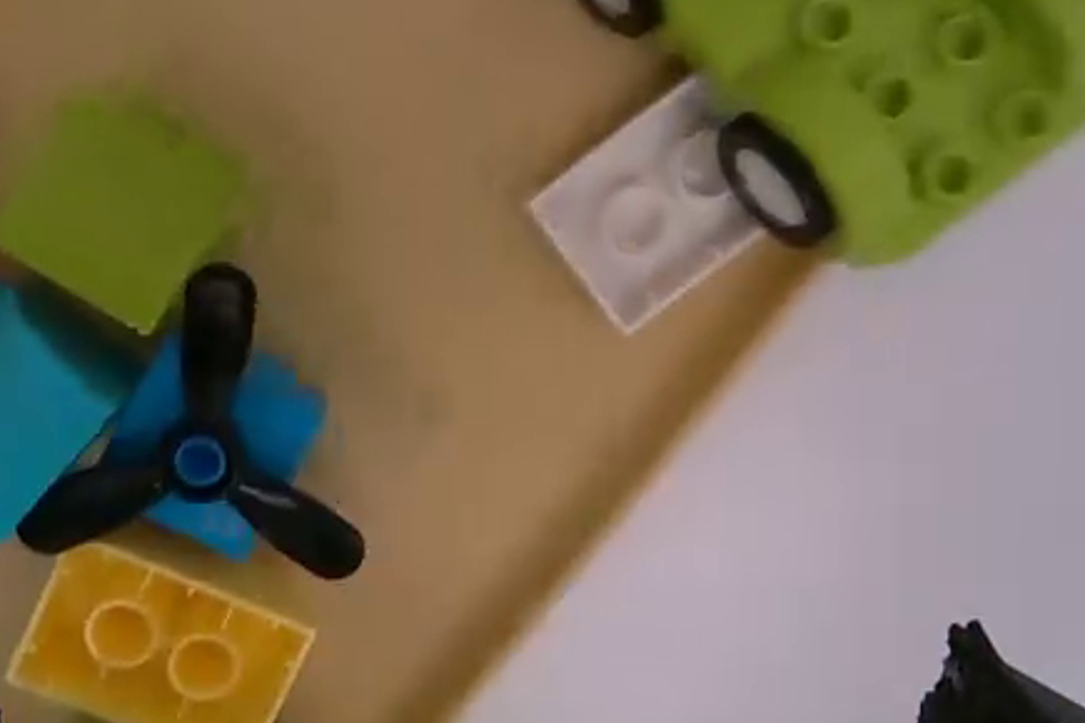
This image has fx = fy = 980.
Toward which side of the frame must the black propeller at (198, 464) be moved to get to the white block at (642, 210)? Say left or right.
Right
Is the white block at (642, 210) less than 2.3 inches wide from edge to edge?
Yes
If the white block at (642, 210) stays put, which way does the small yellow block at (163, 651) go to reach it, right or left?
Right
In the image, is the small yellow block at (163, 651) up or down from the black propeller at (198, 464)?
Down
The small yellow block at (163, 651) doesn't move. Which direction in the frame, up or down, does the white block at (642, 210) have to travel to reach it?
Down
